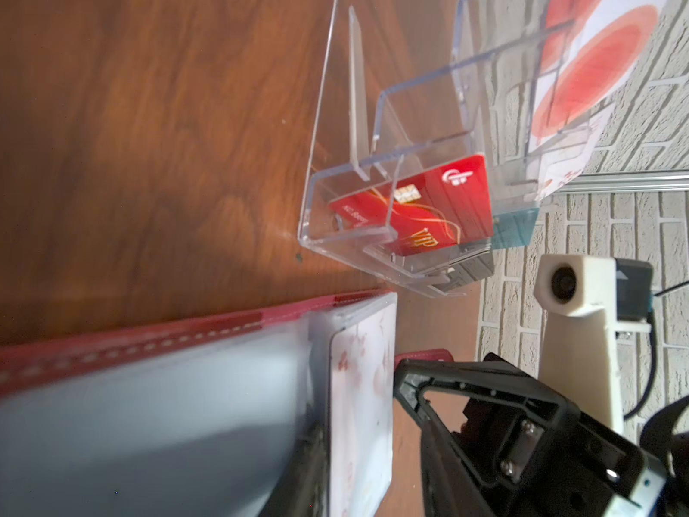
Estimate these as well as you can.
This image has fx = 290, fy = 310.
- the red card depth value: 12 cm
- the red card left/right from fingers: 3 cm to the right
